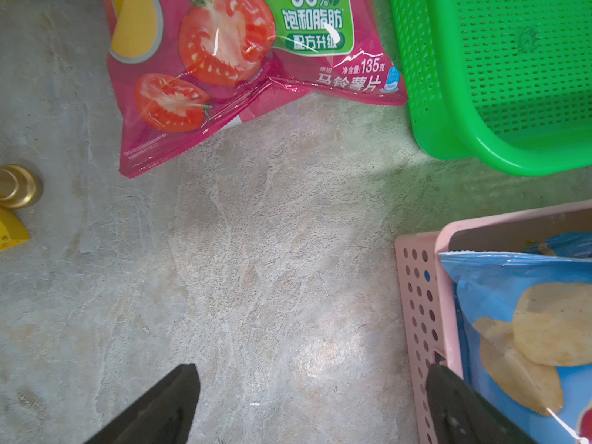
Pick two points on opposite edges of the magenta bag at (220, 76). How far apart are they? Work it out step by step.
True size ≈ 16.6 cm
Opposite edges: (114, 89), (387, 57)
Apparent size = √((387 − 114)² + (89 − 57)²) = 275 px
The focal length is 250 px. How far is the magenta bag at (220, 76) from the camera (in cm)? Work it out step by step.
Distance = focal length × true size ÷ apparent size = 250 × 16.6 ÷ 275 = 15.1 cm
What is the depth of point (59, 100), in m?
0.195
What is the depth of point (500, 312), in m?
0.143
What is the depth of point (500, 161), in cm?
14.9
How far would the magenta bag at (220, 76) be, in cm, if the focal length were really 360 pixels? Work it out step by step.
Distance = focal length × true size ÷ apparent size = 360 × 16.6 ÷ 275 = 21.7 cm
